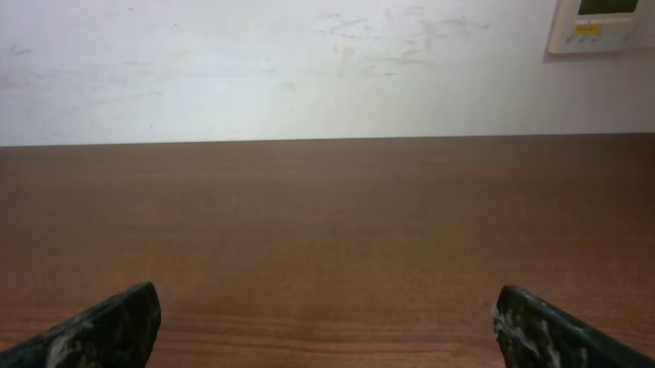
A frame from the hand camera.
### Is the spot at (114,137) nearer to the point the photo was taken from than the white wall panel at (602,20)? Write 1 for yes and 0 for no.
0

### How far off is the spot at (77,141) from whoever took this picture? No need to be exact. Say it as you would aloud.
sixty-five centimetres

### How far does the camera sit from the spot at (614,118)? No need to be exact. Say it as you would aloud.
fifty-nine centimetres

